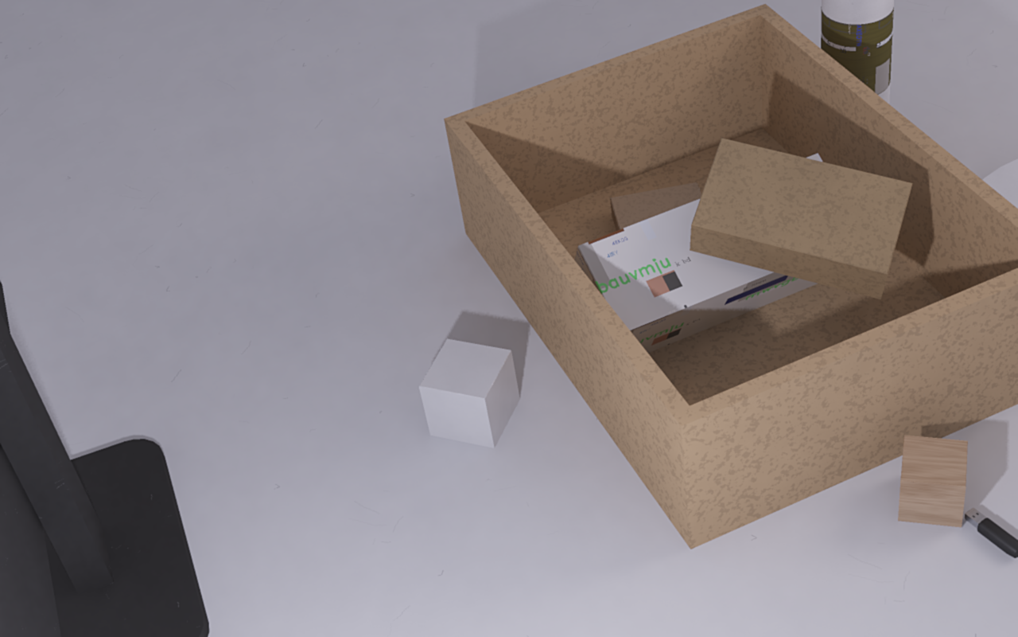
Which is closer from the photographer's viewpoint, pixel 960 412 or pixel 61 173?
pixel 960 412

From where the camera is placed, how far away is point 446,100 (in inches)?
57.46

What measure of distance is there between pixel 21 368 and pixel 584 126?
525mm

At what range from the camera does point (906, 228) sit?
1.178 m

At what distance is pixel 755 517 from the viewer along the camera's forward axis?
1.025 m

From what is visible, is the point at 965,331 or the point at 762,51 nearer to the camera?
the point at 965,331

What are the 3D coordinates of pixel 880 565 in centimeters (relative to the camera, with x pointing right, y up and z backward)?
(24.3, -16.2, -98.6)

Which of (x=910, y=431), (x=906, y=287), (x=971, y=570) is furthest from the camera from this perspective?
(x=906, y=287)

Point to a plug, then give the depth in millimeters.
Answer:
(992,532), 982 millimeters

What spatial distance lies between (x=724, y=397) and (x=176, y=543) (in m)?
0.405

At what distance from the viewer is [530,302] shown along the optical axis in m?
1.179

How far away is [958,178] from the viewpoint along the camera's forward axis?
1081mm

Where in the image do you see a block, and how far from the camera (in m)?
[470,392], 1.080 m

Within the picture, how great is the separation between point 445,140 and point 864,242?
1.571 feet

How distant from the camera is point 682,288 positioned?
1099mm

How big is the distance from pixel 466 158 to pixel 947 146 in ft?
1.401

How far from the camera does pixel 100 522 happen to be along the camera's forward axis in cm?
109.1

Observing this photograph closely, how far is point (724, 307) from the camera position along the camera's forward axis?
3.731 ft

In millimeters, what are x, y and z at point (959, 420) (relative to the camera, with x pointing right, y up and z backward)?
(316, -71, -1056)
